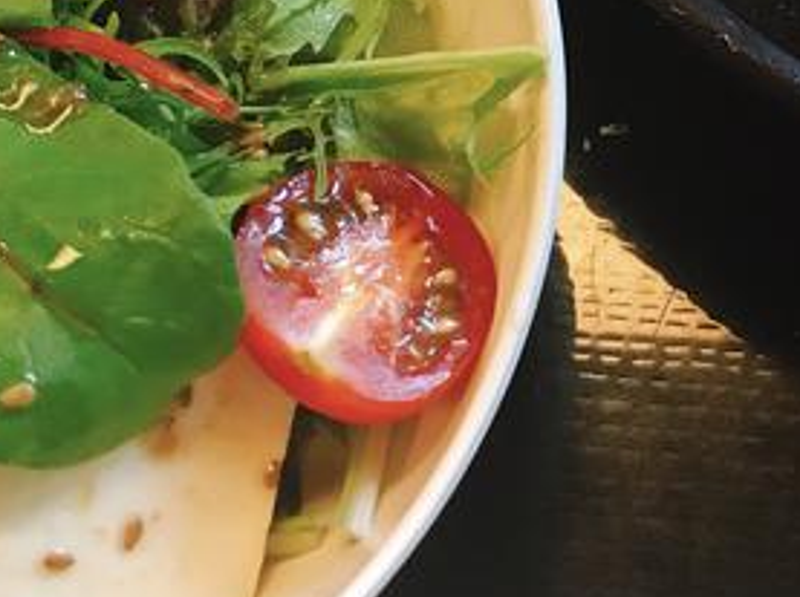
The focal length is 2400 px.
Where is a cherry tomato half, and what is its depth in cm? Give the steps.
Pixel: (365, 289)
Edge pixels: (272, 188), (451, 387)
Size in pixels = √((451 − 272)² + (387 − 188)²) = 268 px
True size ≈ 3.0 cm
Distance from the camera = focal length × true size ÷ size in pixels = 2400 × 3.0 ÷ 268 = 26.9 cm
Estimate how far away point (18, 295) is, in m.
0.242
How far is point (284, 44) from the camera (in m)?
0.281
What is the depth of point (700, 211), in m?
0.321
